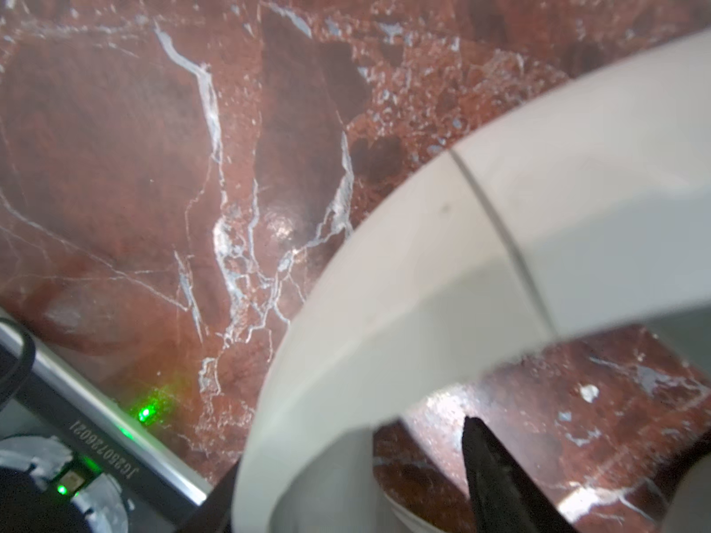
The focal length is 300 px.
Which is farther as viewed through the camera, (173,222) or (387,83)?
(173,222)

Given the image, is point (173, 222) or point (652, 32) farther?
point (173, 222)

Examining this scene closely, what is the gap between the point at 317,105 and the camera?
9.2 cm

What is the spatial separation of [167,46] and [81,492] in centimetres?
16.0

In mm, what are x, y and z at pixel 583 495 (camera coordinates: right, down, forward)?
(90, 85, 112)

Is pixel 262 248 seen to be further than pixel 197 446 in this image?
No

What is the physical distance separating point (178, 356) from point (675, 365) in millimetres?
181

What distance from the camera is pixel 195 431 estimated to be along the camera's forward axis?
136mm

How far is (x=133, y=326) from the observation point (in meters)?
0.126

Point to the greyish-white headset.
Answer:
(550, 207)

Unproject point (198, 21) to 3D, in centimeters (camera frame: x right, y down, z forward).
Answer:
(-4.6, -6.8, 9.1)

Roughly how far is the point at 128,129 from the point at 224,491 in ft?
0.348

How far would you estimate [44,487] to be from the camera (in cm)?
12.4

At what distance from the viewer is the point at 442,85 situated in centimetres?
8.4

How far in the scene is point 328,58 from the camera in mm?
88

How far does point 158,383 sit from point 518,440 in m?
0.147

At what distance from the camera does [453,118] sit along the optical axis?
8.6 cm

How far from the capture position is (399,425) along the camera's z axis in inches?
4.62
